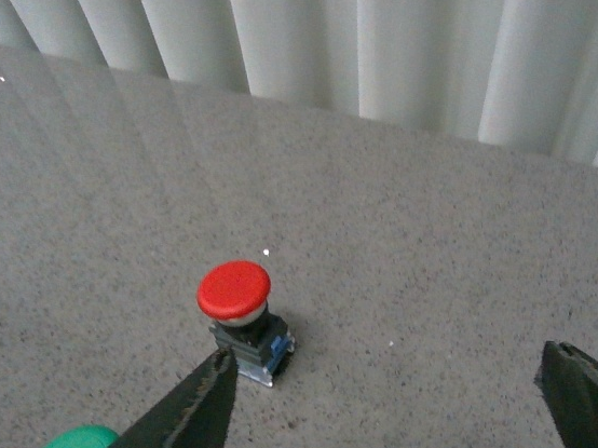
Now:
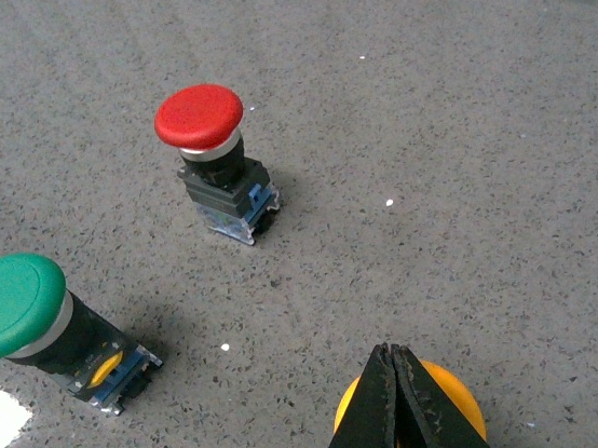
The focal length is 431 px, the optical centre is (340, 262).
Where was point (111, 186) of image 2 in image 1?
[141, 327]
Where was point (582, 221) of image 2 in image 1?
hidden
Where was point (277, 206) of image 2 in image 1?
[292, 349]
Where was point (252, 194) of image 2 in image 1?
[273, 346]
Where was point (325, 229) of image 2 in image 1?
[335, 370]
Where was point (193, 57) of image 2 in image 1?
[213, 202]
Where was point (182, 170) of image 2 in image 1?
[213, 325]
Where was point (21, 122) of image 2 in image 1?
[60, 263]
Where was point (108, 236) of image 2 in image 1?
[138, 378]
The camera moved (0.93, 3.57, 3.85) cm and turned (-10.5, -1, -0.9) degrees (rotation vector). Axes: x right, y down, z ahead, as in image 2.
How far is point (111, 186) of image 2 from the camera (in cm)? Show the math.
Same point in image 1: (141, 327)
Lens distortion: small
Without the rotation = (141, 327) rotated by (10.5, 1, 0.9) degrees = (152, 244)
Disparity in y = 244 - 186 = 58 px
Pixels from centre = 244 - 262 = -18 px
Depth = (focal length × move down - pixels from centre × move ahead) / disparity = (431 × 3.57 - (-18) × 3.85) / 58 = (1538.67 - (-69.3)) / 58 = 1607.97 / 58 = 27.7 cm
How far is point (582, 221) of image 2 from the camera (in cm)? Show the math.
Same point in image 1: hidden, so can't triangulate
Depth by eye ≈ 22.9 cm
